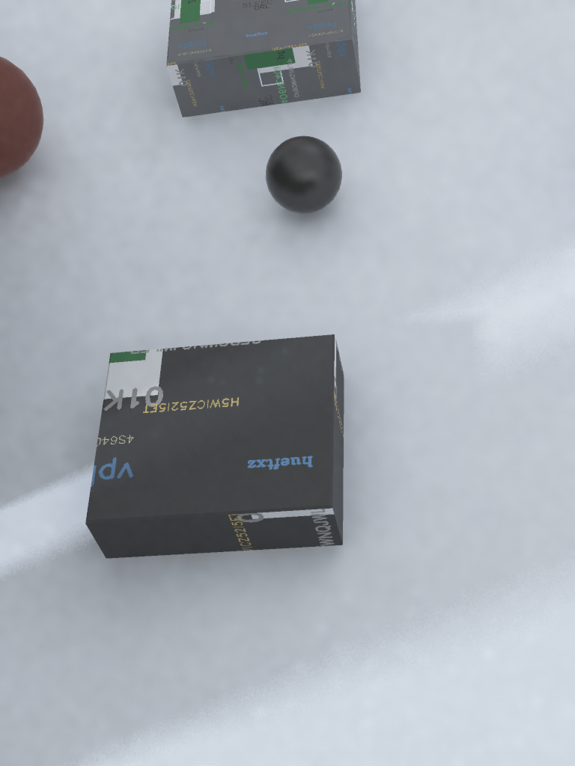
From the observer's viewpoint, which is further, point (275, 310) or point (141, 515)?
point (275, 310)

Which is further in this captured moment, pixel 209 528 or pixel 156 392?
pixel 156 392

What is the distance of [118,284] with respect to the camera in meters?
0.53

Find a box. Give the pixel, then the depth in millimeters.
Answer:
[220, 449], 436 millimeters

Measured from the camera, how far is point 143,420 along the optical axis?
45.0 centimetres

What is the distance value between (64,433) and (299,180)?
0.14 m

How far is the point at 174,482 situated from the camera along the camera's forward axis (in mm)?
431

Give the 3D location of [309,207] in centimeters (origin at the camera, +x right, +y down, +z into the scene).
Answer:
(0.9, -7.2, 51.8)

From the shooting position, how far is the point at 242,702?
0.41 m

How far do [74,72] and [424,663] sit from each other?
35.4 cm

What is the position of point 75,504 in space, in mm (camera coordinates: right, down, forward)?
(-78, 45, 465)

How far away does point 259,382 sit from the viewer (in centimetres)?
45.1

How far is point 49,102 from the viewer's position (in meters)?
0.61

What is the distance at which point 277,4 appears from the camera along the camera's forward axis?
1.871 ft

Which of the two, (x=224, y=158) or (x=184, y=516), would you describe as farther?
(x=224, y=158)

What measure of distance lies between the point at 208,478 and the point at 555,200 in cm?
19.1

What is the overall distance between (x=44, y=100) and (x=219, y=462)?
257 millimetres

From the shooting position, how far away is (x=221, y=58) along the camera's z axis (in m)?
0.56
